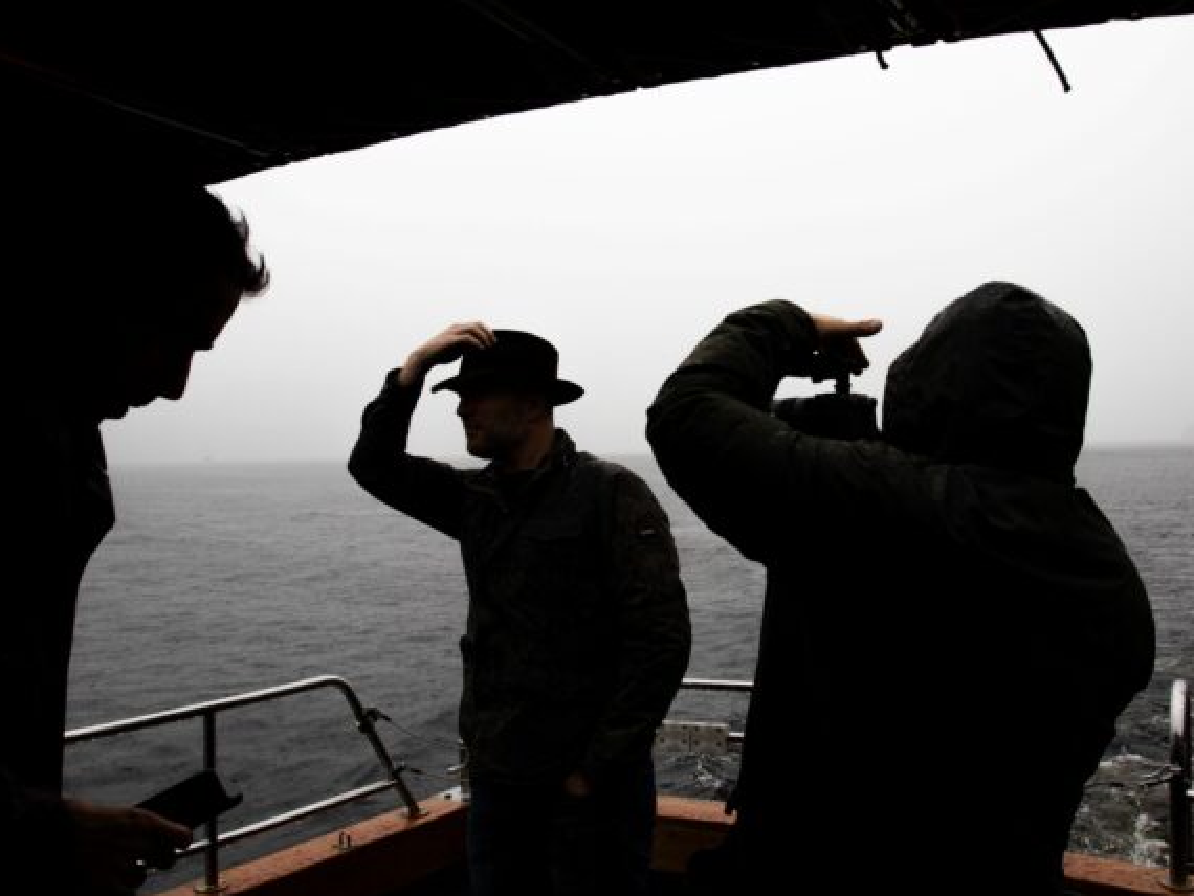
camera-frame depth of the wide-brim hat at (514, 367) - 9 ft
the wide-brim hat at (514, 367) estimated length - 1 ft
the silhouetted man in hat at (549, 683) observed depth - 8 ft
